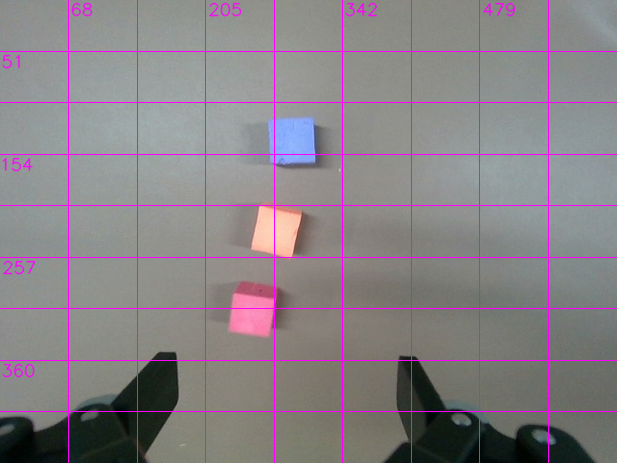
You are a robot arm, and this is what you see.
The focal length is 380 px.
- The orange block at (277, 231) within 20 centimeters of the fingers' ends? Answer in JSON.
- {"value": false}
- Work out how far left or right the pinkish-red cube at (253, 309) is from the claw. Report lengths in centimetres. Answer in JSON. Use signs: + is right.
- {"right_cm": -7.5}
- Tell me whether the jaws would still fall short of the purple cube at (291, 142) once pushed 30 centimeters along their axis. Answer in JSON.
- {"value": true}
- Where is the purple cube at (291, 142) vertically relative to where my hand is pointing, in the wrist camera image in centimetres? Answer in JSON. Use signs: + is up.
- {"up_cm": 15.8}
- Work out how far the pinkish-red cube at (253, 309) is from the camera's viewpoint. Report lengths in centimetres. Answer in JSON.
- {"value_cm": 54.0}
